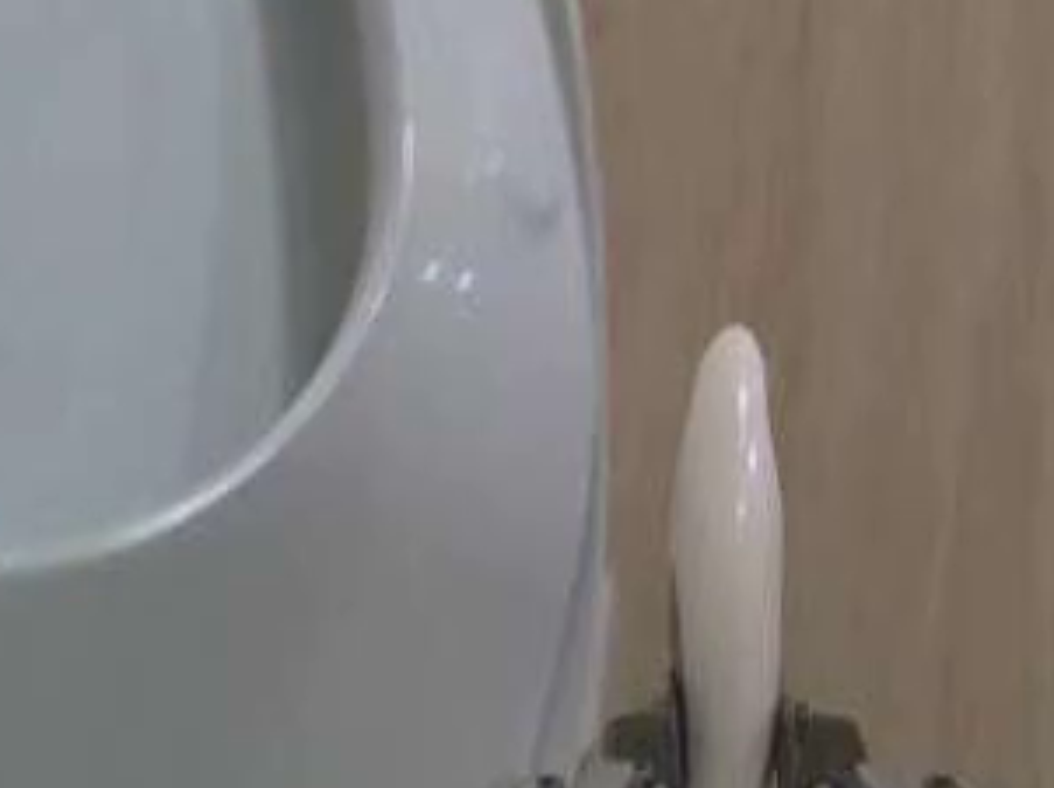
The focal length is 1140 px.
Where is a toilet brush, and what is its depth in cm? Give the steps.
Location: (730, 551)
Edges: (674, 604), (782, 604)
Size in the image = 782 - 674 = 108 px
Physical size ≈ 2.0 cm
Depth = focal length * physical size / size in the image = 1140 * 2.0 / 108 = 21.1 cm
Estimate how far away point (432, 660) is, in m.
0.30
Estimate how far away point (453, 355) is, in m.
0.32
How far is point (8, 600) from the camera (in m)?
0.22
